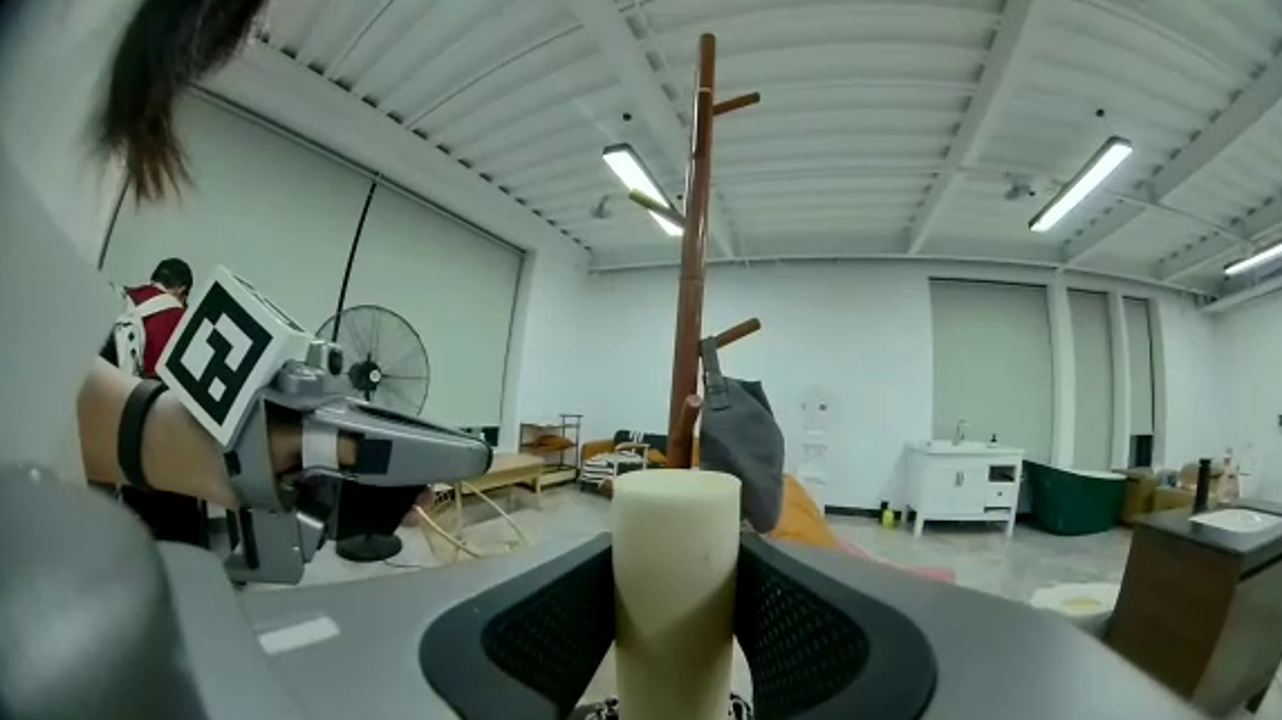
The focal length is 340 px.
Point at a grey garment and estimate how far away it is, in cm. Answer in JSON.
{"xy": [742, 440], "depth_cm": 36.0}
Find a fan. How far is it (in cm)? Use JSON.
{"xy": [384, 357], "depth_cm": 155.5}
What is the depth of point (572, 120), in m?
1.929
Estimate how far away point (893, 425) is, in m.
2.945
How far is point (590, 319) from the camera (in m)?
4.162
